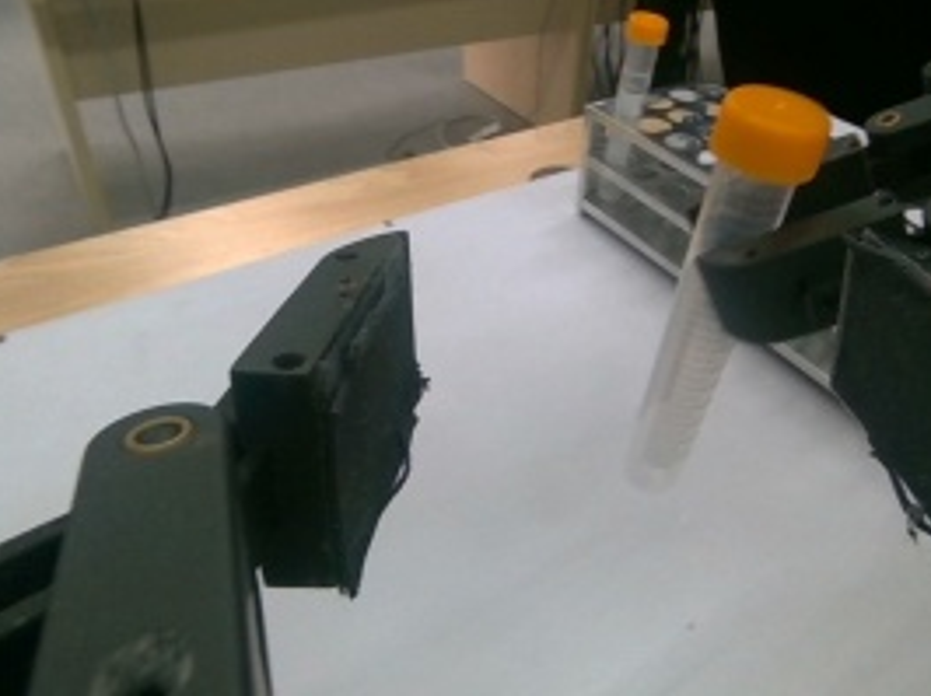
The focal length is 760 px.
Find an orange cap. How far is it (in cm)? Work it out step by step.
Pixel: (768, 141)
Opposite edges: (718, 116), (824, 152)
Size in pixels = √((824 − 718)² + (152 − 116)²) = 112 px
Actual size ≈ 2.1 cm
Distance from the camera = focal length × actual size / size in pixels = 760 × 2.1 / 112 = 14.2 cm
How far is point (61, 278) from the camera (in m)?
0.42
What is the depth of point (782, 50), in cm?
143.2
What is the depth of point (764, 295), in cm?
15.0
